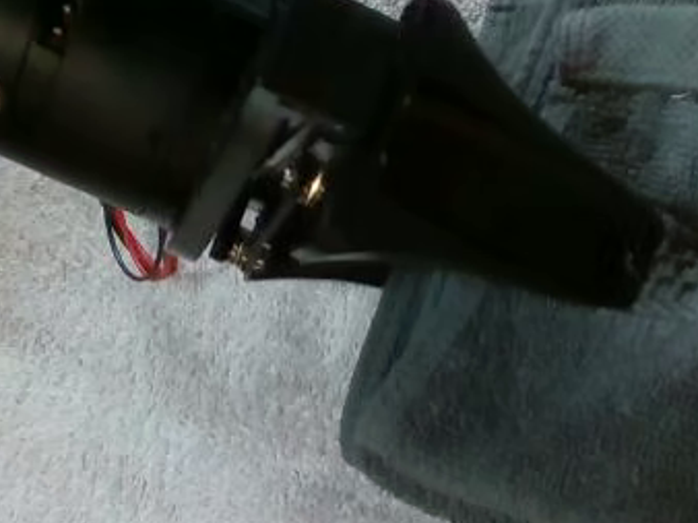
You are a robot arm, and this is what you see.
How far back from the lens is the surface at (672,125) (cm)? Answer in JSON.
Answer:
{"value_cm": 31.1}
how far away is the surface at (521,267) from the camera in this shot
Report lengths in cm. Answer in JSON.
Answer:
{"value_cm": 25.5}
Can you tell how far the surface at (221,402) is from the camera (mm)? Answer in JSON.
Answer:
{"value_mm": 372}
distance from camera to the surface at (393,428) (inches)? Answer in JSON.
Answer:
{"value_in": 12.8}
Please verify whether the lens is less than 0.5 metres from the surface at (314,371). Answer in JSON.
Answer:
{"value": true}
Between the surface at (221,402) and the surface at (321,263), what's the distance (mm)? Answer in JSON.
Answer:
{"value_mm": 122}
